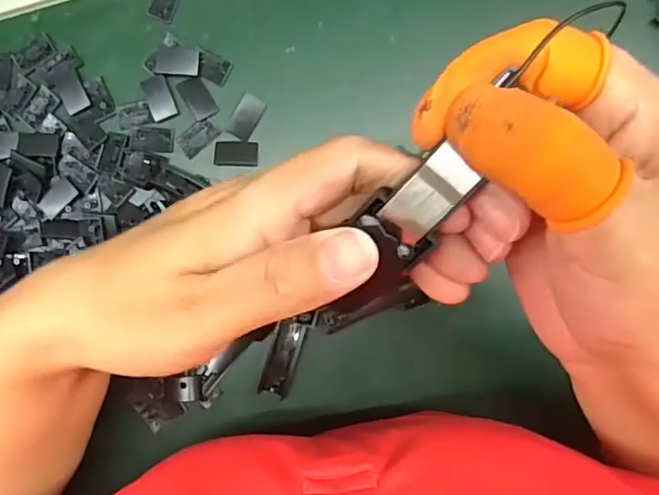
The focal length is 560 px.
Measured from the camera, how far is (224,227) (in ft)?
0.551

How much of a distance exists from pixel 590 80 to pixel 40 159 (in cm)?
28.9

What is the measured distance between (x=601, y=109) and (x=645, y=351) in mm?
70

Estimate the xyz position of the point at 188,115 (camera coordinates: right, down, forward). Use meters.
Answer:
(-0.086, -0.079, 0.330)

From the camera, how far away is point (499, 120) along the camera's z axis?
0.153 metres

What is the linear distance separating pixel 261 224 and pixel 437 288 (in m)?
0.071

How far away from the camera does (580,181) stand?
0.499 ft

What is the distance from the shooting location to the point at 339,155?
17.3 cm

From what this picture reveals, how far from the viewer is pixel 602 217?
154mm

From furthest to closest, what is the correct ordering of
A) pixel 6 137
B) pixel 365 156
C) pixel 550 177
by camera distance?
pixel 6 137
pixel 365 156
pixel 550 177

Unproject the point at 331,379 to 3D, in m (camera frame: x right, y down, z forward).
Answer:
(-0.001, 0.081, 0.346)

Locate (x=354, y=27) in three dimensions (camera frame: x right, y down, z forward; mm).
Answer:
(12, -129, 340)

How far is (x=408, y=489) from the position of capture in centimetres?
22.0

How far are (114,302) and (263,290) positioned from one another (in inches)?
1.94

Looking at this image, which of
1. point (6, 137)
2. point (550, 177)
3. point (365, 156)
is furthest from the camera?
point (6, 137)

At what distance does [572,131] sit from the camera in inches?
5.98

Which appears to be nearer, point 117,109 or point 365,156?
point 365,156

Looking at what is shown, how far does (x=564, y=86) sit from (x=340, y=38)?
0.196 meters

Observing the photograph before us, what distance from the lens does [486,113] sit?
0.506 ft

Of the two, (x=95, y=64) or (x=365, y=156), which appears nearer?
(x=365, y=156)

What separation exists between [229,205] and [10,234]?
8.92 inches

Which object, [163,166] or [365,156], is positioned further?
[163,166]

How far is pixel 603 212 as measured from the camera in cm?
15.4
